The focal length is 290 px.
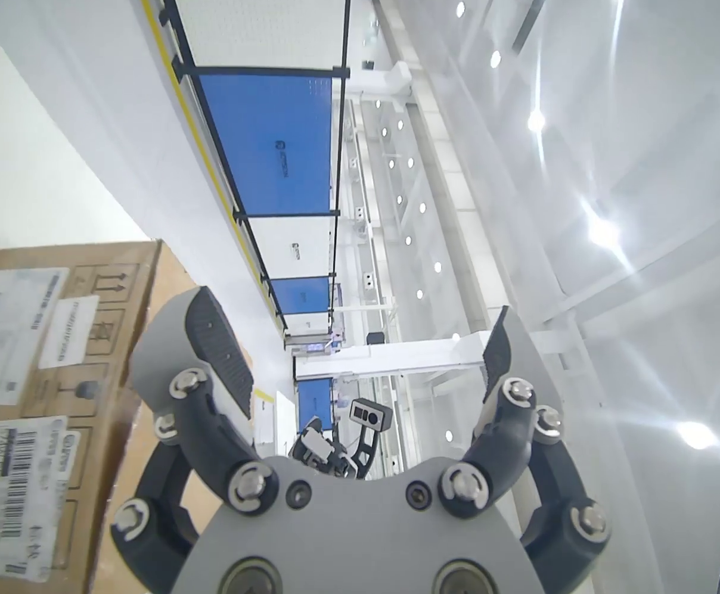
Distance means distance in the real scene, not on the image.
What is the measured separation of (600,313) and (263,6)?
4.75 m

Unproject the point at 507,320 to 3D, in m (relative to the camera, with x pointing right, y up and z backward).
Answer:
(0.056, -0.009, -0.108)

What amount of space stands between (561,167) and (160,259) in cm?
512.8

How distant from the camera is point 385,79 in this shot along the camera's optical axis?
6.16 metres

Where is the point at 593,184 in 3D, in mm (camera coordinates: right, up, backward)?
(3017, 1456, -3506)

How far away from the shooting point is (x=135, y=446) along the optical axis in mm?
173

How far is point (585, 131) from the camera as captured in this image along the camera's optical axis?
3.50 meters

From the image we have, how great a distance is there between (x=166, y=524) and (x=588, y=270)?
4879mm

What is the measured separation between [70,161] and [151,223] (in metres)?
1.52

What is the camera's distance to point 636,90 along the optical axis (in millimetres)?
2807

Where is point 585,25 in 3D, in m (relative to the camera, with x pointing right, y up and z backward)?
(2.843, 3.438, -3.134)

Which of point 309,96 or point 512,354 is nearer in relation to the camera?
point 512,354

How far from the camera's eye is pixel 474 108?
527.6cm

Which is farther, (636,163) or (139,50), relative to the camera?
(636,163)

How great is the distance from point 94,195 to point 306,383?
22.228ft

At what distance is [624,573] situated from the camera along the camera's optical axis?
319.0cm

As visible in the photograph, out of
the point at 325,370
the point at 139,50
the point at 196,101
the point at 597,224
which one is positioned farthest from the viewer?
the point at 325,370

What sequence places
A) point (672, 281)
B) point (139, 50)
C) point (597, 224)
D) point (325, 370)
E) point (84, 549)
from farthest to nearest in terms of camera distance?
point (325, 370) → point (597, 224) → point (672, 281) → point (139, 50) → point (84, 549)

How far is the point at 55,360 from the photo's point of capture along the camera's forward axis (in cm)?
17.0

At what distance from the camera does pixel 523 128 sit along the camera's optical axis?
4.43 metres

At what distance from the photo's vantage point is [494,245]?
5361 mm

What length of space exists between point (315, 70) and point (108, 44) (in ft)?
3.98

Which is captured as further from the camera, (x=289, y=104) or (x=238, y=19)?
(x=289, y=104)
